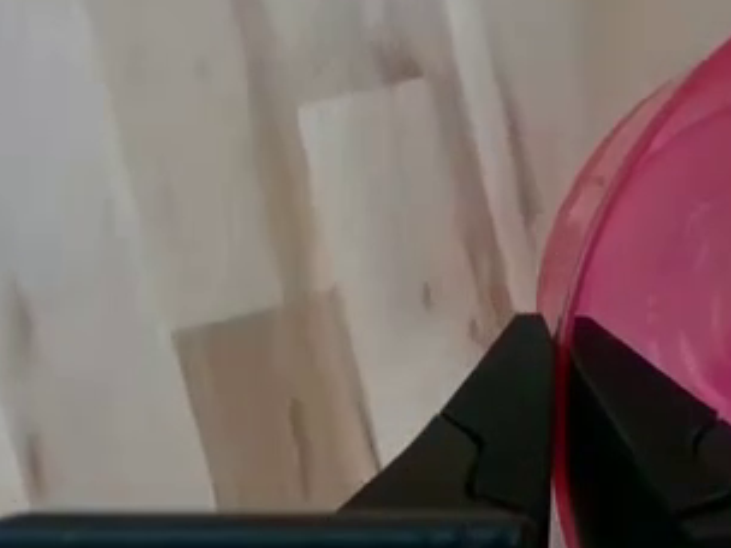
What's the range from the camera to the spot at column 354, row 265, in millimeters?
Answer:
208 mm
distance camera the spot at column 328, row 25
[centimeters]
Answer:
20.3 cm
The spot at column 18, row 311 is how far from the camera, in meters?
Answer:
0.209 m
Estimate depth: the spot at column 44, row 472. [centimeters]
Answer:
21.2 cm
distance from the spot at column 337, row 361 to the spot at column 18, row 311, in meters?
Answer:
0.080 m
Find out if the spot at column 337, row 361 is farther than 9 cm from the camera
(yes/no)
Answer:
yes
